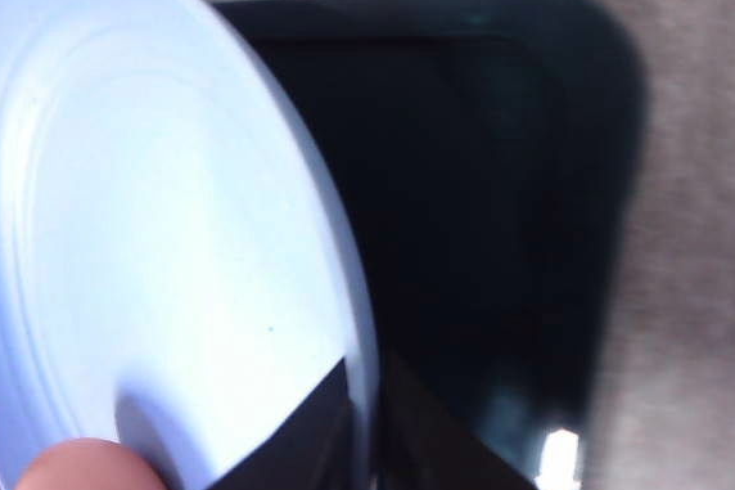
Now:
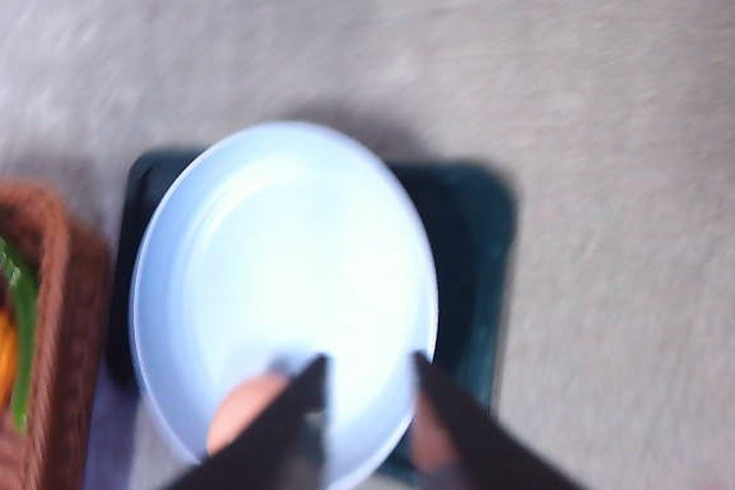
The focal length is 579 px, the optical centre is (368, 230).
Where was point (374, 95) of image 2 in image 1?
out of view
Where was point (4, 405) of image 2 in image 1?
out of view
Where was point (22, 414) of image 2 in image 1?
out of view
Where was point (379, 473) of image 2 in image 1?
out of view
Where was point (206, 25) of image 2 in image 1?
out of view
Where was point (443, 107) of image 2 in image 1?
out of view
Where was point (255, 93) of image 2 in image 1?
out of view
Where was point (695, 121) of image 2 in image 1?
out of view
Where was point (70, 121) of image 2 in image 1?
out of view
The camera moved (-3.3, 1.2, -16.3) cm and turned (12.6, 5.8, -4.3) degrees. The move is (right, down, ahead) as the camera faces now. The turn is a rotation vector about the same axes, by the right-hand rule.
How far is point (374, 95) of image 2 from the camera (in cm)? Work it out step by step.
In image 1: out of view, so can't triangulate
Depth by eye ~ 31.6 cm
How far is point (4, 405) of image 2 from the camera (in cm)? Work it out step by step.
In image 1: out of view, so can't triangulate
Depth by eye ~ 41.1 cm
